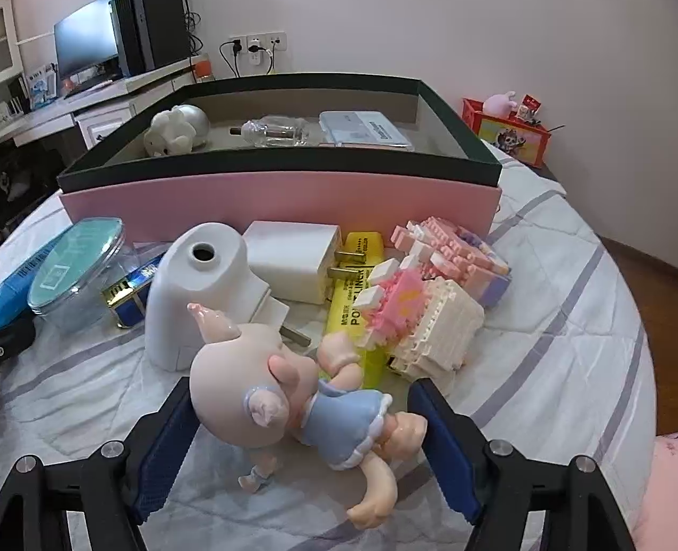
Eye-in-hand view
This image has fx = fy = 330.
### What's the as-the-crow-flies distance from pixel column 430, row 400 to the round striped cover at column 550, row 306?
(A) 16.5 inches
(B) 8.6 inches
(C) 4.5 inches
(C) 4.5 inches

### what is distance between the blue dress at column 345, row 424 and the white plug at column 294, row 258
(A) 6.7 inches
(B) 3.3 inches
(B) 3.3 inches

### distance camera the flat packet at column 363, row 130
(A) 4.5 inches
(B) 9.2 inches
(B) 9.2 inches

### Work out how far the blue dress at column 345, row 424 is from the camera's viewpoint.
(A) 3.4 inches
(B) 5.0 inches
(A) 3.4 inches

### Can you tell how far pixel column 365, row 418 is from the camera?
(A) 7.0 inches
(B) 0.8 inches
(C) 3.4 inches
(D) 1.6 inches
(C) 3.4 inches

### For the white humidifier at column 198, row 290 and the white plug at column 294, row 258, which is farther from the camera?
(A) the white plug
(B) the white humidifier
(A) the white plug

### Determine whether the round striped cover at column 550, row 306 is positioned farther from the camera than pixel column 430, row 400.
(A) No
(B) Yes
(B) Yes

